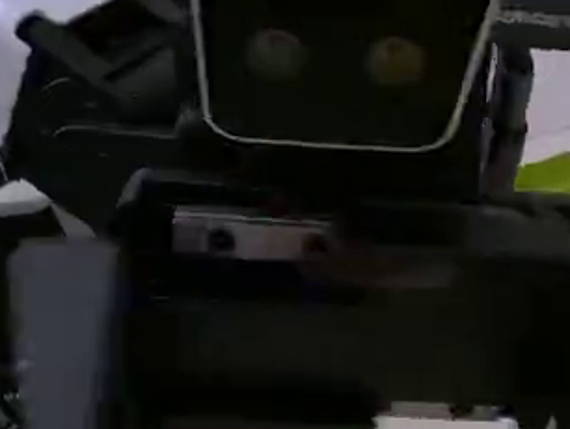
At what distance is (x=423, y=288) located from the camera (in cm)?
14.2

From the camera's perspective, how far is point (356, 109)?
0.379 feet

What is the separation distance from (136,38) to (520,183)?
44.9cm

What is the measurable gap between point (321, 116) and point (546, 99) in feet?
2.329

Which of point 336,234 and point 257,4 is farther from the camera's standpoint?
point 336,234

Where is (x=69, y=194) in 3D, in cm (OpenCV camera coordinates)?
(-7.1, -0.6, 24.2)

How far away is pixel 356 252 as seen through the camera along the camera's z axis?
0.140m

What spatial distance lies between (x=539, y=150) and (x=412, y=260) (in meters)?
0.668

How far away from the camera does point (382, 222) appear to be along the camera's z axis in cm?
14.1

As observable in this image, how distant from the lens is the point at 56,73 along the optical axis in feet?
0.745

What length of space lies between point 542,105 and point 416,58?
2.341 feet

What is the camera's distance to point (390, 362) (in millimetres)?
151

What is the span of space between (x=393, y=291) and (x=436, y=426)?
1.142 feet

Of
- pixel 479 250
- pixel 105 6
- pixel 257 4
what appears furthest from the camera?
pixel 105 6

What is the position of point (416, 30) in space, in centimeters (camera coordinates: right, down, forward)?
(1.9, -2.6, 10.4)

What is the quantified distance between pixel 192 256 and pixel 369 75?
5.8 centimetres

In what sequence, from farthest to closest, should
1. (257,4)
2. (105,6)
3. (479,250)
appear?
1. (105,6)
2. (479,250)
3. (257,4)

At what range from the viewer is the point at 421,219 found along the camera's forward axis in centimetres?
14.2

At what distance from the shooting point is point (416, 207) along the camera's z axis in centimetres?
14.4

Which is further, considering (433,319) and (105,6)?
(105,6)

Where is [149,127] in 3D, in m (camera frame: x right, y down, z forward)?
(-0.041, -0.026, 0.226)

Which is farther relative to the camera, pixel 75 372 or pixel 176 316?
pixel 176 316

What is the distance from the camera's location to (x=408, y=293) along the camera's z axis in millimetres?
143
